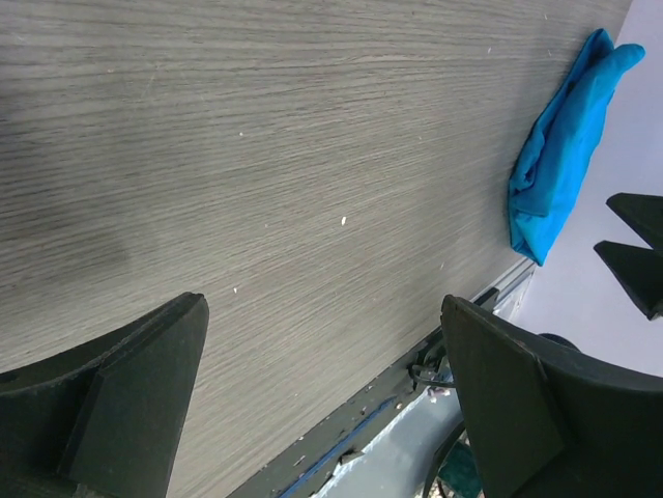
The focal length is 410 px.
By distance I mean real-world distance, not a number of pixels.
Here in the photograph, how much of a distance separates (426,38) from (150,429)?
237 mm

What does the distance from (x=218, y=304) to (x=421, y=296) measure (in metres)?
0.240

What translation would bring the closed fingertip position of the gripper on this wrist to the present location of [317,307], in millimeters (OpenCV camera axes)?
(-7, 19, 119)

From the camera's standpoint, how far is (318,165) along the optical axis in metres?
0.213

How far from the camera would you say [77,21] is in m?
0.115

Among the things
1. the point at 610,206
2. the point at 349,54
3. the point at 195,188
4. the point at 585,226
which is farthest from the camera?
the point at 585,226

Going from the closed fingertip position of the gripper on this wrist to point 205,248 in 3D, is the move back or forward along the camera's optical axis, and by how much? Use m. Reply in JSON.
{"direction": "forward", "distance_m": 0.032}

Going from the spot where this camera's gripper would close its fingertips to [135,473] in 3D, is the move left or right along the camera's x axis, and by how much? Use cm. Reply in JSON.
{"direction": "left", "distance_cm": 4.3}

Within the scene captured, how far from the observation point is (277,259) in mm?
220

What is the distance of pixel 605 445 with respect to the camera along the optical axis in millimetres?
62

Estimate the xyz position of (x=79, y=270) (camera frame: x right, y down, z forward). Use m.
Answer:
(-0.090, 0.007, 0.144)

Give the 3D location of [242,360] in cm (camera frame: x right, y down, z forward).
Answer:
(-5.2, 6.3, 23.4)

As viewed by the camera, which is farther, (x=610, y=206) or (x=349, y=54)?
(x=610, y=206)

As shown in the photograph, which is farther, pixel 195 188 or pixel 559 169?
pixel 559 169

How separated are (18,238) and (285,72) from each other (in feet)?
0.384

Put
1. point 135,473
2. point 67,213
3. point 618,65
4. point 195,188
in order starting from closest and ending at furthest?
point 135,473 < point 67,213 < point 195,188 < point 618,65

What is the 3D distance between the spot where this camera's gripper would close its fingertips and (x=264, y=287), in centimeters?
8.0

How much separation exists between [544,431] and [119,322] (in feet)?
0.507

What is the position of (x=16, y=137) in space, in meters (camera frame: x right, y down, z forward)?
(-0.091, -0.033, 0.115)

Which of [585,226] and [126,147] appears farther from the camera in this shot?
[585,226]

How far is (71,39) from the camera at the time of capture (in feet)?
0.379

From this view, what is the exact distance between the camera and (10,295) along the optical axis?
0.131 metres

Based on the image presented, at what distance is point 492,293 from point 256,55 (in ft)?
1.643

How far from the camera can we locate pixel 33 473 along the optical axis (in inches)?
2.55

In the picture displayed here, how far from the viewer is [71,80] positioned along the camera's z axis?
0.120m

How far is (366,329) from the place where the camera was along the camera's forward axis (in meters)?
0.336

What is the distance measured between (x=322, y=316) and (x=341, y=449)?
190mm
